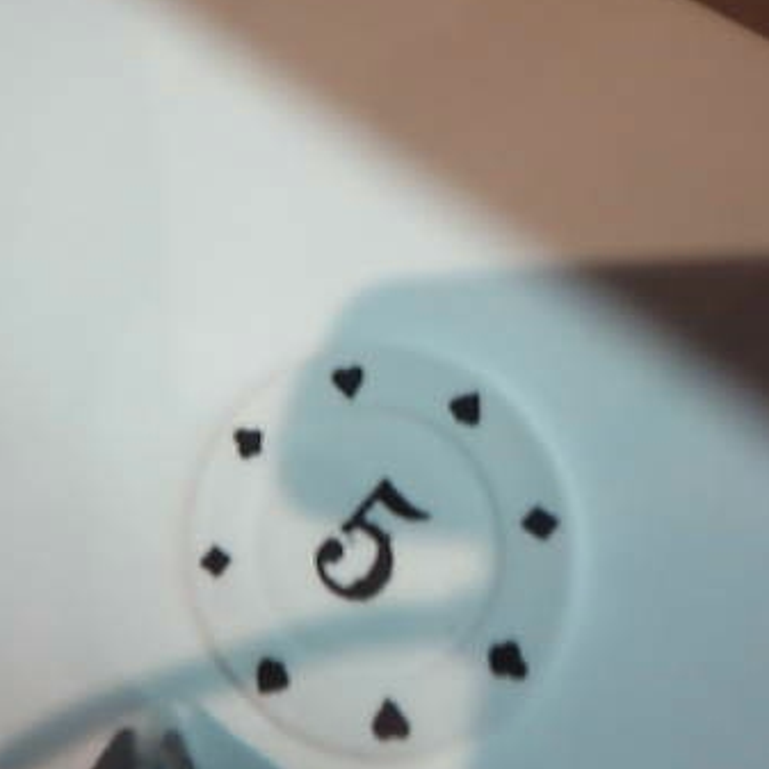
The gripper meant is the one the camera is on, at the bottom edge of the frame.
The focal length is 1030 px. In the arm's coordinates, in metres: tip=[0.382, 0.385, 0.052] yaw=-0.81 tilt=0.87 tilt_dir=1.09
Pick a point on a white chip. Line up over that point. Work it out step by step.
White chip: at (382, 553)
Going straight down, the gripper lands at: (190, 724)
Offset right in the picture ≈ 0.020 m
Offset up in the picture ≈ 0.017 m
Picture right, in the arm's axes = (cos(yaw), sin(yaw)) = (cos(-0.81), sin(-0.81)) = (0.689, -0.724)
Picture up, in the arm's axes = (-sin(yaw), cos(yaw)) = (0.724, 0.689)
Move = offset right × picture right + offset up × picture up = 0.020 × (0.689, -0.724) + 0.017 × (0.724, 0.689) = (0.026, -0.003) m
Target = tip + move = (0.382, 0.385) + (0.026, -0.003) = (0.408, 0.382) m
Length of the move = √(0.026² + (-0.003)²) = 0.026 m
Lined up already (within 0.02 m)? 0.026 ≥ 0.02, so no
